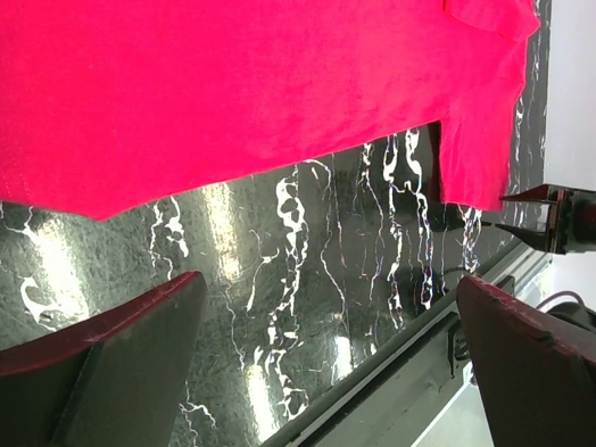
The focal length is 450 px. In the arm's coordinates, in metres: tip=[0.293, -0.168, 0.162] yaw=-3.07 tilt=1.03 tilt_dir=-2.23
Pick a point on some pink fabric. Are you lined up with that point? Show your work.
Pink fabric: pixel (138, 77)
Going straight down, the gripper lands at: (130, 227)
Error right in the image ≈ 0.007 m
Error up in the image ≈ 0.082 m
Image right, in the arm's axes = (cos(yaw), sin(yaw)) = (cos(-3.07), sin(-3.07)) = (-0.997, -0.072)
Image up, in the arm's axes = (-sin(yaw), cos(yaw)) = (0.072, -0.997)
Move = error right × image right + error up × image up = 0.007 × (-0.997, -0.072) + 0.082 × (0.072, -0.997) = (-0.001, -0.082) m
Goal = tip + move = (0.293, -0.168) + (-0.001, -0.082) = (0.292, -0.250) m
Distance to move = √((-0.001)² + (-0.082)²) = 0.082 m
Lined up (within 0.02 m)? 0.082 ≥ 0.02, so no
